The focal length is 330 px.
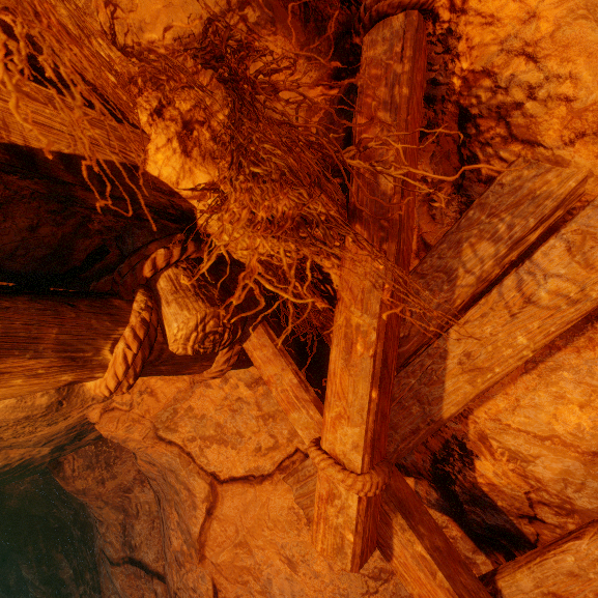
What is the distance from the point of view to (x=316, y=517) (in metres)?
1.12

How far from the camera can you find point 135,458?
2794 mm

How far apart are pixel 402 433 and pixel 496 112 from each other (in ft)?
3.93

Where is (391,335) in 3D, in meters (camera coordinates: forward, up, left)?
(1.08, -0.12, -0.31)

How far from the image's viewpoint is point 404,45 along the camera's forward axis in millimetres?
1033

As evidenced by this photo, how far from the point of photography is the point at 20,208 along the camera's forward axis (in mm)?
1396

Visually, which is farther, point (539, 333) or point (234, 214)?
point (539, 333)

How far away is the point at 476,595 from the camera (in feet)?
3.39

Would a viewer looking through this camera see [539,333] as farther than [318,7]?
No

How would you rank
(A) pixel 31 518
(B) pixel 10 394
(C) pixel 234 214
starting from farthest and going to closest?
(A) pixel 31 518 > (B) pixel 10 394 > (C) pixel 234 214

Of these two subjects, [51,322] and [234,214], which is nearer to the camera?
[234,214]

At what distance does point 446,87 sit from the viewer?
46.1 inches

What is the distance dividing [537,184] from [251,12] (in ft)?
3.97

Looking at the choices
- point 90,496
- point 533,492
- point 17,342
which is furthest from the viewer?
point 90,496

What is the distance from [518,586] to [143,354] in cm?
151

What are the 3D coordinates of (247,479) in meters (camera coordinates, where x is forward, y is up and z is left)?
(2.10, -1.16, 0.33)

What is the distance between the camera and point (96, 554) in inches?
138

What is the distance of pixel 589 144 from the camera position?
38.2 inches

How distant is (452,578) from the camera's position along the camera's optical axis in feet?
3.37

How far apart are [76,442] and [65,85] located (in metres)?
2.78

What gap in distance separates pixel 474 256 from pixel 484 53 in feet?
2.09

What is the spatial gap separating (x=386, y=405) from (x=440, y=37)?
122 centimetres

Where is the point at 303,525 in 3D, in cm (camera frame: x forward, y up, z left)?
(188, -132, -3)
